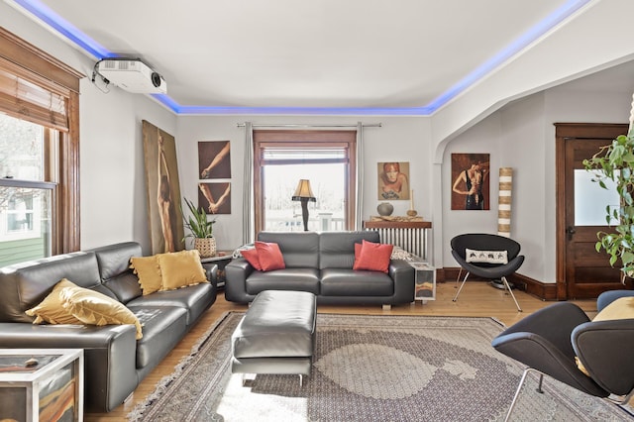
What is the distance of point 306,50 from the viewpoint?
3357 millimetres

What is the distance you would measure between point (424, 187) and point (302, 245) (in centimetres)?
223

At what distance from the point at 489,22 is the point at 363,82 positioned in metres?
1.65

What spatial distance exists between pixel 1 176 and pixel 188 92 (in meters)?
2.59

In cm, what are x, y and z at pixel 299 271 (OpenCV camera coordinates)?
(-21, 73, 427)

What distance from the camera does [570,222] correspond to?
14.6ft

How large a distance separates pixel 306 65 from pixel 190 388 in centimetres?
313

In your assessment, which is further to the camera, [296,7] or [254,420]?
[296,7]

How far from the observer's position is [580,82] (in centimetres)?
412

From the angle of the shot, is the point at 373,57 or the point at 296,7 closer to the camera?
the point at 296,7

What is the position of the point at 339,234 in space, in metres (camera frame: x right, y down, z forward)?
(0.30, 0.32, 4.81)

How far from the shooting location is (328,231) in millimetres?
5199

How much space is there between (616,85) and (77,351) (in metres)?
5.83

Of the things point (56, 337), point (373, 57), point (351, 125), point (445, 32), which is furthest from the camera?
point (351, 125)

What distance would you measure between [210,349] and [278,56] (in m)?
2.79

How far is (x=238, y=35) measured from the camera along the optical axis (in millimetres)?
3045

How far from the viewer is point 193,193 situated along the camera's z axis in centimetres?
554

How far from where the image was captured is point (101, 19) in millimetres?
2775

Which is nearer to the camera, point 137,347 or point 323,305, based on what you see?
point 137,347

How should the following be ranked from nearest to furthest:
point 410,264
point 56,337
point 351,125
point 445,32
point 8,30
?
point 56,337
point 8,30
point 445,32
point 410,264
point 351,125

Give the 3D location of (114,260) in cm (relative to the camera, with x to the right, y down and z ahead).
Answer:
(-185, 45, 324)

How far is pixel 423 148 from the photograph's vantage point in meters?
5.60

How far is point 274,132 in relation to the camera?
559 cm
